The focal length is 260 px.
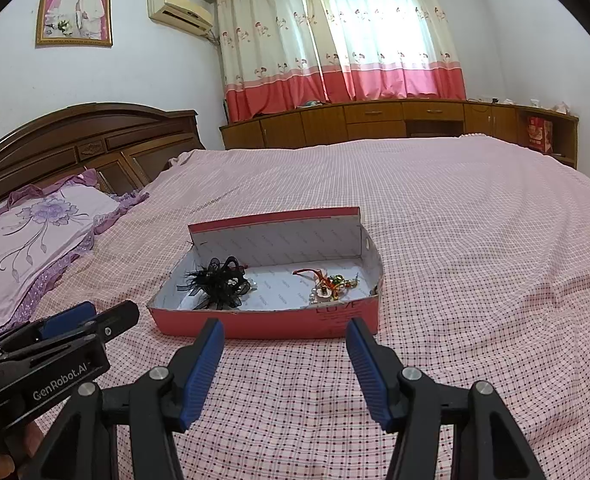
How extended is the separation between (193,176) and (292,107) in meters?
1.638

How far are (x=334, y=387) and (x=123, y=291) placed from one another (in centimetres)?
38.2

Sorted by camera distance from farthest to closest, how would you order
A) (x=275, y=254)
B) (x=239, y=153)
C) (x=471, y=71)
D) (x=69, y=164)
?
(x=471, y=71), (x=239, y=153), (x=69, y=164), (x=275, y=254)

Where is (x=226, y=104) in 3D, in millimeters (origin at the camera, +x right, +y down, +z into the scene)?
(-678, -1379, 2344)

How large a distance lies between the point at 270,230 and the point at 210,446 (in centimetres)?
30.1

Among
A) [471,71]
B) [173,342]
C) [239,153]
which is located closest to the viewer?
[173,342]

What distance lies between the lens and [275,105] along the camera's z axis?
2278 mm

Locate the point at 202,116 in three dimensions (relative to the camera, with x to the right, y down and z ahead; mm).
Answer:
(-782, -1071, 1982)

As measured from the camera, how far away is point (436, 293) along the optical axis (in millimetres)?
279

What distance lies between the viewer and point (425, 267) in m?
0.328

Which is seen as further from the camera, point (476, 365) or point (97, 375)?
point (476, 365)

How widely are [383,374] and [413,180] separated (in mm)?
653

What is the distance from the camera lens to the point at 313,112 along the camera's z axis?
209.3 centimetres

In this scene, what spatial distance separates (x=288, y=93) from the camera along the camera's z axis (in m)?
2.233

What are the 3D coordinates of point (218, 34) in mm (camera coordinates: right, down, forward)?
(-754, -2154, 2030)

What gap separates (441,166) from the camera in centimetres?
71.0

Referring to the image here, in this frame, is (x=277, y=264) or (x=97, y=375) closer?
(x=97, y=375)

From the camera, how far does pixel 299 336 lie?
0.260 metres

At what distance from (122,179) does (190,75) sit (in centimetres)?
134.4

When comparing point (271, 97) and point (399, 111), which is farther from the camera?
point (271, 97)

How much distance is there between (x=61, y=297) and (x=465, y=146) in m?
1.487

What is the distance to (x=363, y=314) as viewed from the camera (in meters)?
0.246

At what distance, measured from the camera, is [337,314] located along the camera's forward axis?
24.5 centimetres
